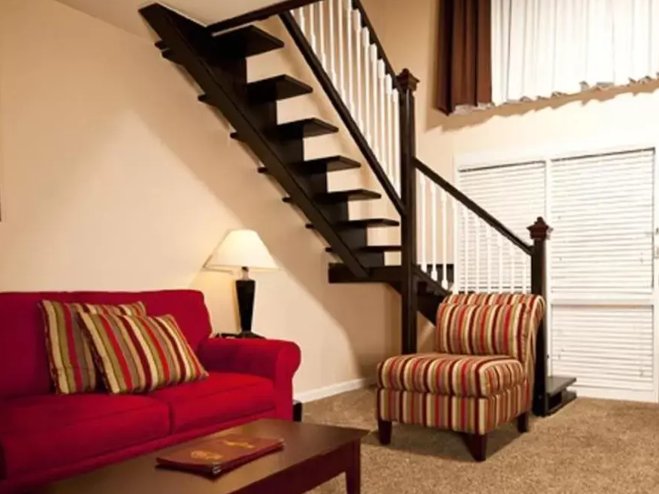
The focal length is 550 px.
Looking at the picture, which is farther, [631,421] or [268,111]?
[268,111]

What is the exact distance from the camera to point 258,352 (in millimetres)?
2990

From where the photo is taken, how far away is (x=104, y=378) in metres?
2.59

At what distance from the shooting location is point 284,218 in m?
4.39

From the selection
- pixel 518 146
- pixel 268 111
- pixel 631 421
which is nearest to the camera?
pixel 631 421

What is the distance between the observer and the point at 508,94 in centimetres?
446

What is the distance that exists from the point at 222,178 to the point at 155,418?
200 cm

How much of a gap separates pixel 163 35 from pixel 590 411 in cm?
358

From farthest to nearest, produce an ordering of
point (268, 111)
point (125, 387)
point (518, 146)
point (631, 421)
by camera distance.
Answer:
point (518, 146)
point (268, 111)
point (631, 421)
point (125, 387)

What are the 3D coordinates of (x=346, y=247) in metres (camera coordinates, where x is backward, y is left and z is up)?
(-4.16, -0.16, -0.01)

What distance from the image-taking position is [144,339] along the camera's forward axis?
8.91 feet

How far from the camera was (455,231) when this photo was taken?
14.0 ft

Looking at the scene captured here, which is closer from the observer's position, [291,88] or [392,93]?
[291,88]

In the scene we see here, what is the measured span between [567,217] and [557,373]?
1289mm

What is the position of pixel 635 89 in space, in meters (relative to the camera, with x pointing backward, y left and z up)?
(-3.88, -2.32, 1.20)

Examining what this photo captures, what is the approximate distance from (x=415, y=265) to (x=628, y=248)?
5.40 feet

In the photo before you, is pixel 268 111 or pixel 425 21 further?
pixel 425 21

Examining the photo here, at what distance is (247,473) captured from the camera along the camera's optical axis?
62.6 inches

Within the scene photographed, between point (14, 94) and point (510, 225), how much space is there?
3.40m

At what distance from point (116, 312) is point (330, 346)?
84.3 inches

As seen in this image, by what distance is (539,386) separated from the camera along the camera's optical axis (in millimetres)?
3466

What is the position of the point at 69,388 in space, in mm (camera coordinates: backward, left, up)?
(-2567, 1056, -608)

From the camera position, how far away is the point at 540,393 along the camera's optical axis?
3444 millimetres
